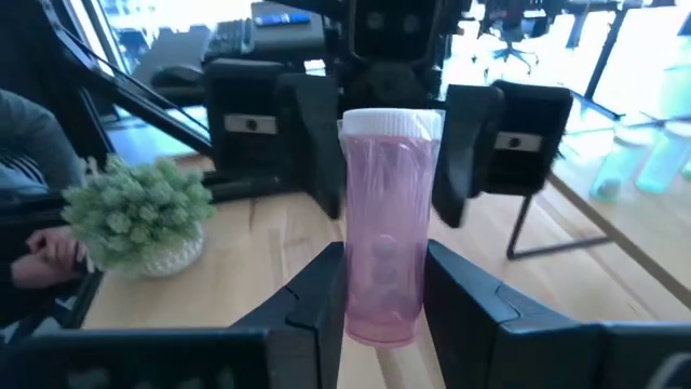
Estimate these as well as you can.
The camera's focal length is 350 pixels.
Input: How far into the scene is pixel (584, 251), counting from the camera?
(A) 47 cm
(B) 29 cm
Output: (A) 47 cm
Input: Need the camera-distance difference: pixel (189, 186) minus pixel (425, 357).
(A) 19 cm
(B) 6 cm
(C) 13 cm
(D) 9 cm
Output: (B) 6 cm
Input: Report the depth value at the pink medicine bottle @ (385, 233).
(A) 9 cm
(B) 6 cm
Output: (A) 9 cm
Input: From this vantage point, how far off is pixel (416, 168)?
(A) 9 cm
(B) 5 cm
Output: (A) 9 cm
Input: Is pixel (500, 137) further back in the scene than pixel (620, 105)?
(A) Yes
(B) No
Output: (B) No
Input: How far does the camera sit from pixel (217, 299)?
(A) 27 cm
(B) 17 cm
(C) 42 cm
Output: (C) 42 cm
